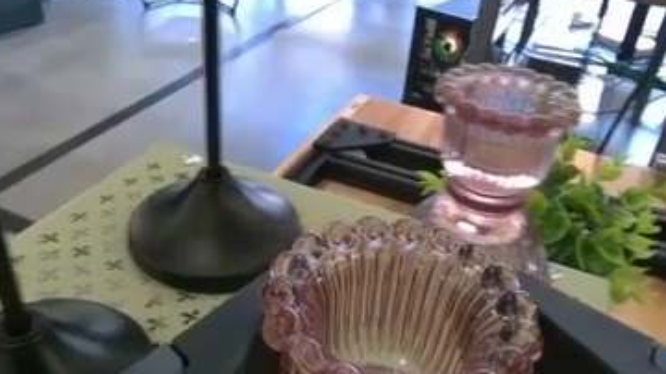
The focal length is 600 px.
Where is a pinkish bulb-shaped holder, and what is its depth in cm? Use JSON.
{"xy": [400, 321], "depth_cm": 10.5}
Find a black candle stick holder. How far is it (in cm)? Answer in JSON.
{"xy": [43, 352], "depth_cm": 16.2}
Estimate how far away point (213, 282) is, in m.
0.214
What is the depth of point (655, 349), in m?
0.072
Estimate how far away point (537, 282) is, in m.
0.097
